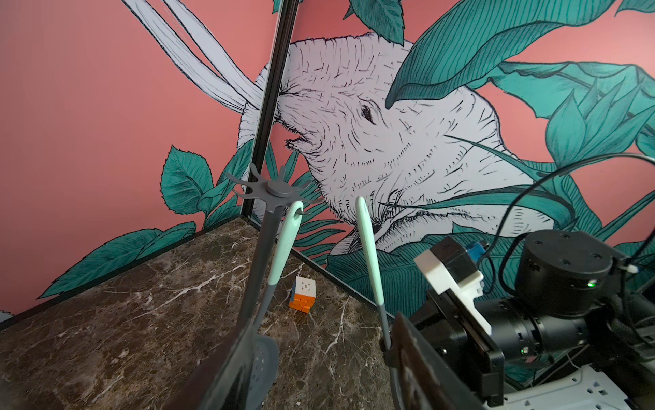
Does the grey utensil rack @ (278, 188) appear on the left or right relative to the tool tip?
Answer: Left.
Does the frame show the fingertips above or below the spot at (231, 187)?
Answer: Below.
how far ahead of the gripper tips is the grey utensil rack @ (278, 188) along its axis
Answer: 6.0 in.
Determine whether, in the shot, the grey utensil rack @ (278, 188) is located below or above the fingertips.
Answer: Above.
